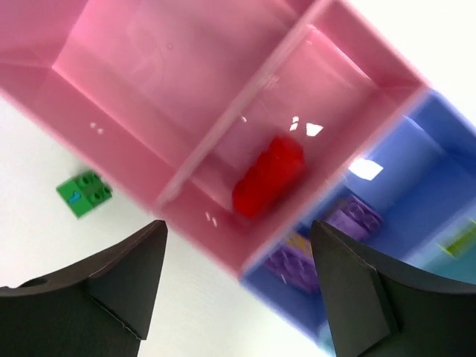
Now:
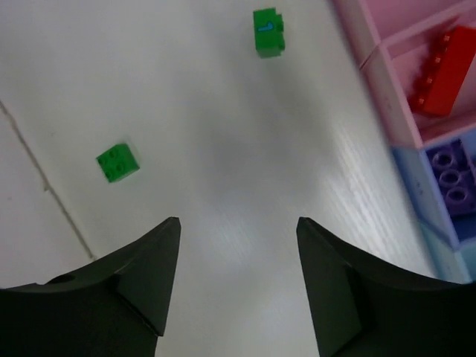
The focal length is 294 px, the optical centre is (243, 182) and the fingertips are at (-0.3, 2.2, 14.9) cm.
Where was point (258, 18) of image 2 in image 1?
[64, 191]
